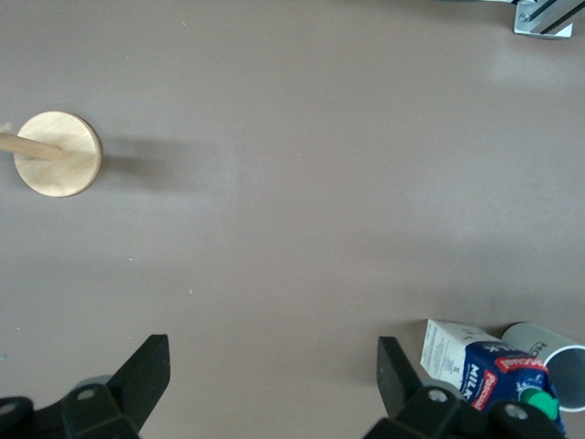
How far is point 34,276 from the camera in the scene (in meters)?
0.54

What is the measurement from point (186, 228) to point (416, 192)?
13.63 inches

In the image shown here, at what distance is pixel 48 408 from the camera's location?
4.32 inches

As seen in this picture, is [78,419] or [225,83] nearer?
[78,419]

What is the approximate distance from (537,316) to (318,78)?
0.48 m

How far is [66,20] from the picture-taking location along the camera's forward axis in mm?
521

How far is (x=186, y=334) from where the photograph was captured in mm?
537

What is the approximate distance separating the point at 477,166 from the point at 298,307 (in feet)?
1.11

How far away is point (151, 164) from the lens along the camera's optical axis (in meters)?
0.53

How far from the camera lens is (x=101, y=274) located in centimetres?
53.5

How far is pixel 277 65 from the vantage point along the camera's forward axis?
0.52m

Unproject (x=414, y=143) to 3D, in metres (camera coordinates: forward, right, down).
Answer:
(0.519, 0.175, -0.118)

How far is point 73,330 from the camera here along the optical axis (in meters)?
0.54

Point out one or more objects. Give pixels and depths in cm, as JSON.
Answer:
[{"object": "cup", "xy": [558, 364], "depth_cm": 49.4}, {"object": "milk", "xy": [480, 370], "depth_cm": 38.9}]

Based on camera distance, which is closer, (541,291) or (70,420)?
(70,420)

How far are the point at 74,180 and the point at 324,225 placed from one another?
14.78 inches

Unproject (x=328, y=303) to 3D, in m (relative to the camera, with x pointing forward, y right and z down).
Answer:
(0.530, 0.050, 0.119)

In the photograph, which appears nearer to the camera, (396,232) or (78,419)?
(78,419)
